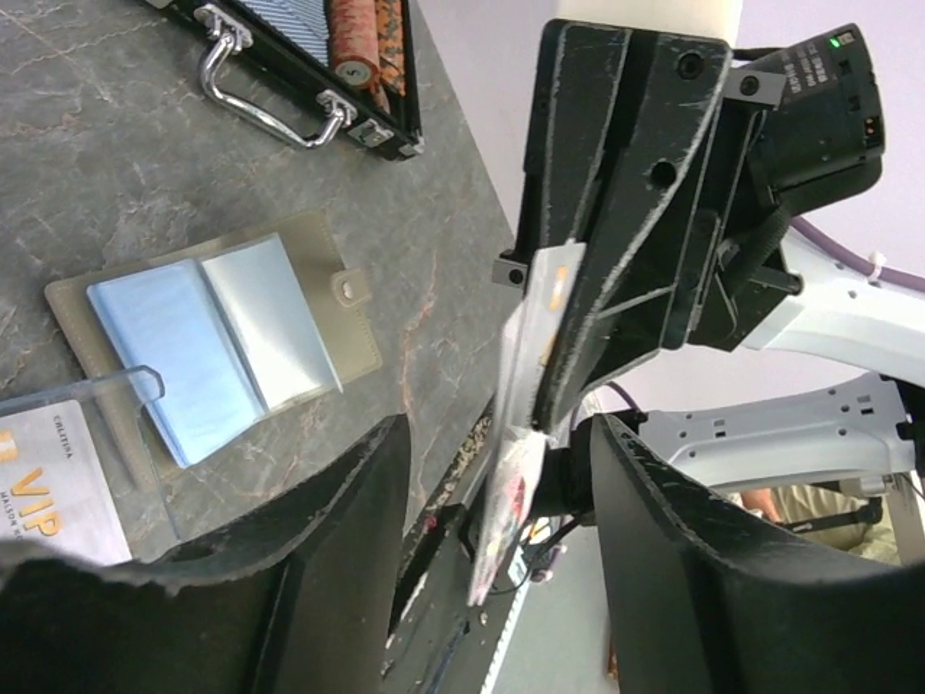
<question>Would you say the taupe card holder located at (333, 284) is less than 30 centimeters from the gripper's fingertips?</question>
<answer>yep</answer>
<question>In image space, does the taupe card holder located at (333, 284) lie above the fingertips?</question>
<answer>yep</answer>
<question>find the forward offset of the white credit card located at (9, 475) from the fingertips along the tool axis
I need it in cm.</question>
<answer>3.4 centimeters</answer>
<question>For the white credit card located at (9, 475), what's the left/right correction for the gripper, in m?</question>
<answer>left by 0.189 meters</answer>
